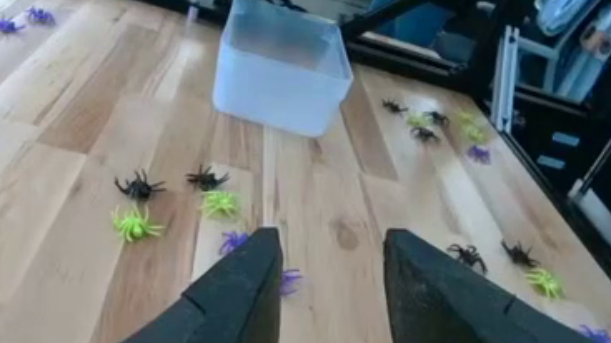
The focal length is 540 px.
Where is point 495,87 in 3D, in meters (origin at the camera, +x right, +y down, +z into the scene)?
(0.266, -0.118, 0.762)

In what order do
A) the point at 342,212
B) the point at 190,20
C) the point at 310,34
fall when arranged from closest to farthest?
the point at 342,212, the point at 310,34, the point at 190,20

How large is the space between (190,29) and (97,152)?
32.3cm

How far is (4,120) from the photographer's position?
1.282ft

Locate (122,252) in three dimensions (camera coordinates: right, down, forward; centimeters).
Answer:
(-11.0, 4.8, 32.2)

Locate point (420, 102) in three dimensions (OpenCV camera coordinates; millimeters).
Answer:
(151, -92, 718)

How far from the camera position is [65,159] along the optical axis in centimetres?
37.9

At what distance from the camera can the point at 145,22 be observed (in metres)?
0.64

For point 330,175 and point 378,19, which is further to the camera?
point 378,19

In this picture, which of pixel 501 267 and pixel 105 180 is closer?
pixel 105 180

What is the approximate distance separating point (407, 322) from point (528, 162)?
61.6cm

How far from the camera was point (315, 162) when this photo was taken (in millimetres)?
491

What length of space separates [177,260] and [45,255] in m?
0.07

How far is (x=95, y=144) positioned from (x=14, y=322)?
17.3 centimetres

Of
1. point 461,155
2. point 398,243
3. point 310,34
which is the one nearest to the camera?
point 398,243

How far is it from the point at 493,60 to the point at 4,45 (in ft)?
2.05

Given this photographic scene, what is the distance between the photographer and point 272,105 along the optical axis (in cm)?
50.5

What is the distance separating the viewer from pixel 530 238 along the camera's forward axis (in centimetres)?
49.8

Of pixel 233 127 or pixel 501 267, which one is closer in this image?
pixel 501 267

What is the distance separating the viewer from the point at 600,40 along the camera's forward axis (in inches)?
73.79

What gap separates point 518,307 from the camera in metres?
0.07

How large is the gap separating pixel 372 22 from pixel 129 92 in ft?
1.25

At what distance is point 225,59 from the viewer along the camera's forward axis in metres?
0.48
